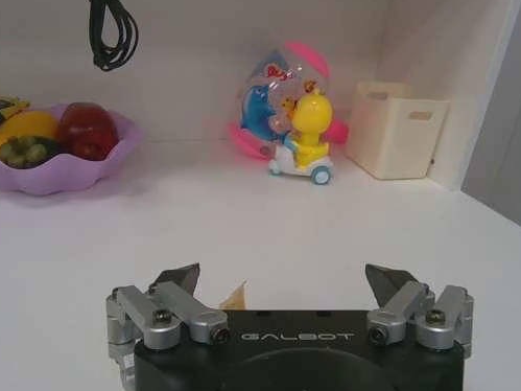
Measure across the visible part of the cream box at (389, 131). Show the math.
Real size ≈ 13.4 cm
Opposite edges: (350, 119), (436, 147)
Size in the image = √((436 - 350)² + (147 - 119)²) = 90 px
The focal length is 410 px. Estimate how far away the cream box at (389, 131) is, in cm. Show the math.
Depth = focal length · real size / size in the image = 410 · 13.4 / 90 = 61.0 cm
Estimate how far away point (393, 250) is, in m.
0.43
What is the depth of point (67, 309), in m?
0.31
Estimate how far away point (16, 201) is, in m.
0.44
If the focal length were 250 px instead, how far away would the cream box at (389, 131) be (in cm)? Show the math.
Depth = focal length · real size / size in the image = 250 · 13.4 / 90 = 37.2 cm
